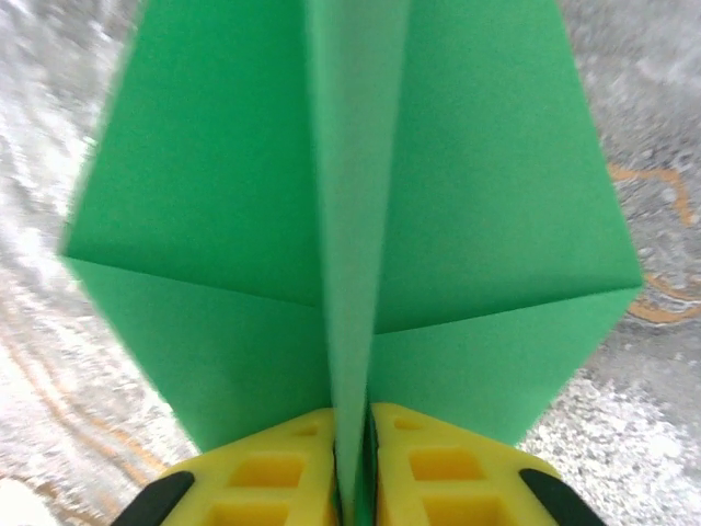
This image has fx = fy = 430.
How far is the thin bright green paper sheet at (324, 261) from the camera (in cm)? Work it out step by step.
Physical size ≈ 11.8 cm
Edge pixels: (68, 261), (635, 261)
Size in pixels = 635 - 68 = 567 px
Depth = focal length · physical size / size in pixels = 430 · 11.8 / 567 = 8.9 cm
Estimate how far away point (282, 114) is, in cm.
8.1
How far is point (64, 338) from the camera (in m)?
0.10
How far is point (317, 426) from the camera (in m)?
0.08
